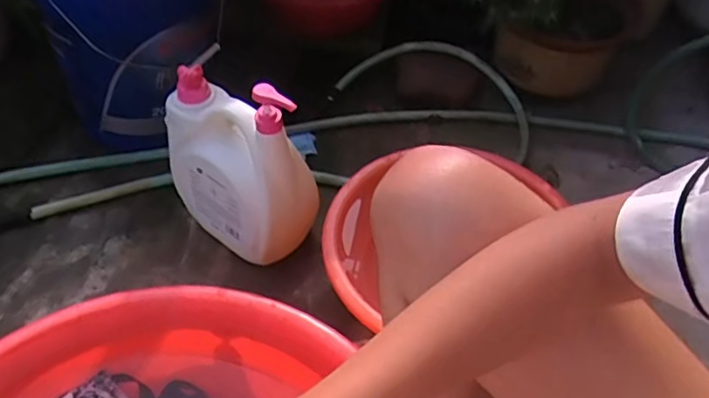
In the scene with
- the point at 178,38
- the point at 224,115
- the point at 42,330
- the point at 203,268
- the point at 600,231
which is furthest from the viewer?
the point at 178,38

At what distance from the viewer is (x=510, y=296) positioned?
296mm

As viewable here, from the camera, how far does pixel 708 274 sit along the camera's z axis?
0.262 m

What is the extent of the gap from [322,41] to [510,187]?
3.055 feet

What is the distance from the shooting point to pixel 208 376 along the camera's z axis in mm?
718

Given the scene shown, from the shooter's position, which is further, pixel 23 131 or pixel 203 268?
pixel 23 131

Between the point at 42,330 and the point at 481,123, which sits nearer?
the point at 42,330

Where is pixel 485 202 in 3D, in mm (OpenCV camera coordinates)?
(84, 2, 358)

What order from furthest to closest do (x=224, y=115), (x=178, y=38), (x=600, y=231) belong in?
(x=178, y=38) > (x=224, y=115) > (x=600, y=231)

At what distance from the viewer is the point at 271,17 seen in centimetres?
122.2

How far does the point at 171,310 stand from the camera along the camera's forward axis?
0.647 m

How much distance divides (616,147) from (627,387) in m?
0.753

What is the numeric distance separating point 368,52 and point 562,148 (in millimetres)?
471

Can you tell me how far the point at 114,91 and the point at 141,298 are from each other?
483mm

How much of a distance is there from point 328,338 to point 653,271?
39.7 cm

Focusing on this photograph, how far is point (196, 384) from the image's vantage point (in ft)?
2.356

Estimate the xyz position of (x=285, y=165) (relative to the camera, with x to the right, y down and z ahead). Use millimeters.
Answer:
(-94, -46, 775)

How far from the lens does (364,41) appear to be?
47.80 inches

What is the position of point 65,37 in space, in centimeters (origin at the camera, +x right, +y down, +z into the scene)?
(-46.2, -25.9, 90.2)

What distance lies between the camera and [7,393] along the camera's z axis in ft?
2.039

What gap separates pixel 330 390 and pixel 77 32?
790 millimetres

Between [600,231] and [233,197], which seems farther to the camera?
[233,197]

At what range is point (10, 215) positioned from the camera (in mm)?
957
